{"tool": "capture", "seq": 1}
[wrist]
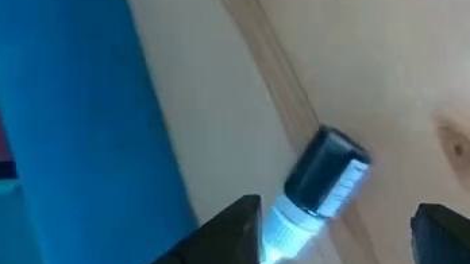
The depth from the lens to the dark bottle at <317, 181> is 5in.
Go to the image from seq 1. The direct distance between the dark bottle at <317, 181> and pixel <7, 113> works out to 3in.
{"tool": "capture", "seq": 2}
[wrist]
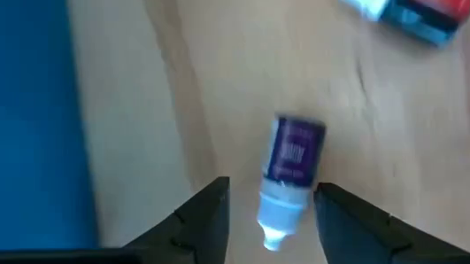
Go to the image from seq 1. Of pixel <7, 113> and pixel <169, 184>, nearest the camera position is pixel <7, 113>.
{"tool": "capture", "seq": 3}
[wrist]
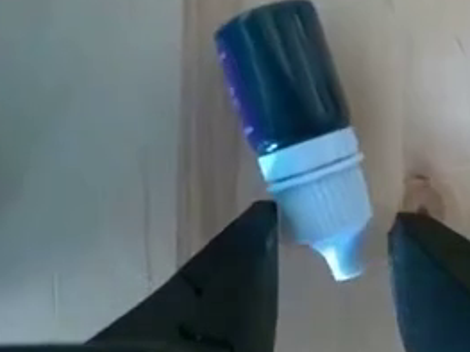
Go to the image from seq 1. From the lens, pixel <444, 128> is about 5in away.
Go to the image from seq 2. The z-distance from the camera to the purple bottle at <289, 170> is 4in.
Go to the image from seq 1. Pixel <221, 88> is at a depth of 6in.
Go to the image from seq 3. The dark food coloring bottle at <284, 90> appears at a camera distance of 4in.
